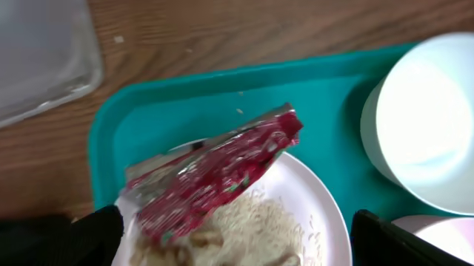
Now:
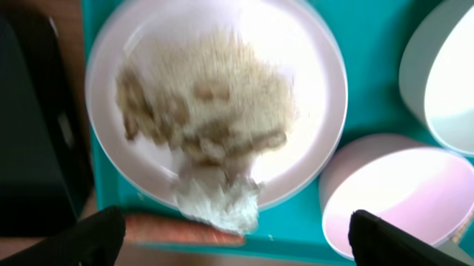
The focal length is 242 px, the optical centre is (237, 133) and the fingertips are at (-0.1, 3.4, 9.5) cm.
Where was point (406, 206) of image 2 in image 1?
out of view
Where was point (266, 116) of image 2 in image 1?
[271, 243]
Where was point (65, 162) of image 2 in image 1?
out of view
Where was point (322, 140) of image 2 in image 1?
[335, 247]
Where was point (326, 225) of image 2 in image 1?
out of view
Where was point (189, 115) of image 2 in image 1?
[195, 265]
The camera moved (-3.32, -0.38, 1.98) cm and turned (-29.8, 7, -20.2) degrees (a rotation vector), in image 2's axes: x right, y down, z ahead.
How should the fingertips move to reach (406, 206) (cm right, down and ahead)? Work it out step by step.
Same point in image 1: out of view, so can't triangulate
Estimated depth ≈ 22.9 cm
Right of the camera ≈ 16.2 cm
Down from the camera ≈ 7.0 cm
From the fingertips = (right, down, depth) - fingertips = (16.2, 7.0, 22.9) - (-0.1, 3.4, 9.5) = (16.3, 3.6, 13.4) cm
Between the fingers? no
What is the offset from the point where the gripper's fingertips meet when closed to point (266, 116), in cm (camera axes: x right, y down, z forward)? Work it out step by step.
Same point in image 1: (271, 243)
Lens distortion: small
Without the rotation = (271, 243) rotated by (29.8, -7, 20.2) degrees = (224, 112)
Parallax in x = 224 - 266 = -42 px
Pixels from centre = 224 - 237 = -13 px
Depth = (focal length * move right - pixels from centre * move ahead) / parallax = (242 * (-3.32) - (-13) * 1.98) / (-42) = (-803.44 - (-25.74)) / (-42) = -777.7 / (-42) = 18.5 cm
Right of the camera = (x - centre x) * depth / focal length = (266 - 237) * 18.5 / 242 = 2.2 cm
Down from the camera = (y - centre y) * depth / focal length = (116 - 133) * 18.5 / 242 = -1.3 cm
From the fingertips = (right, down, depth) - fingertips = (2.2, -1.3, 18.5) - (-0.1, 3.4, 9.5) = (2.3, -4.7, 9.0) cm
Between the fingers? no
